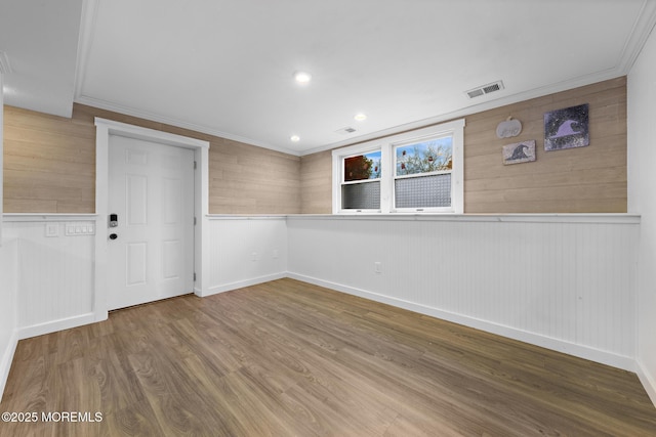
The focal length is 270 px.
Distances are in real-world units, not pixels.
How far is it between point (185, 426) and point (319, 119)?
320 centimetres

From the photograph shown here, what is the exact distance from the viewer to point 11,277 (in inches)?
84.2

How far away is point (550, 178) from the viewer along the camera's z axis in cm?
261

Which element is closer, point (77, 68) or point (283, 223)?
point (77, 68)

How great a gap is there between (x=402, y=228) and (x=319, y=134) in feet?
6.31

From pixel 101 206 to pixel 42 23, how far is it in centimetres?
198

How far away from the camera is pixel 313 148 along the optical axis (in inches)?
192

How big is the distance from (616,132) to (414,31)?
2050 millimetres

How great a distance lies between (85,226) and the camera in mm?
2816

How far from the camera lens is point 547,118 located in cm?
262

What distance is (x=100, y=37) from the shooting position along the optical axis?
1845 mm

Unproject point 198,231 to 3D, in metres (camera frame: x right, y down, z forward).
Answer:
(-1.84, 0.19, 3.77)

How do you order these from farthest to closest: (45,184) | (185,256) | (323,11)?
(185,256), (45,184), (323,11)

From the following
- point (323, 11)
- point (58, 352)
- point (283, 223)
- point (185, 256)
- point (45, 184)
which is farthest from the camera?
point (283, 223)

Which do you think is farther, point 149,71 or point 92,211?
point 92,211

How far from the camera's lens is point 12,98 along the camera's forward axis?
232cm

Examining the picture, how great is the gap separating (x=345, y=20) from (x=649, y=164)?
7.44 feet

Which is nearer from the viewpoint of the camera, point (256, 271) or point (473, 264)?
point (473, 264)

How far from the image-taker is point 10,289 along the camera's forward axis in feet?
6.87

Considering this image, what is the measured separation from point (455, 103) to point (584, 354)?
259 centimetres

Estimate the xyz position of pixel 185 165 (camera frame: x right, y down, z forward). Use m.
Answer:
(-2.04, -0.76, 3.79)

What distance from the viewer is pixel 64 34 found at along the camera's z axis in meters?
1.52

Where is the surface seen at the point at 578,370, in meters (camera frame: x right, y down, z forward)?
(1.85, 1.13, 1.96)
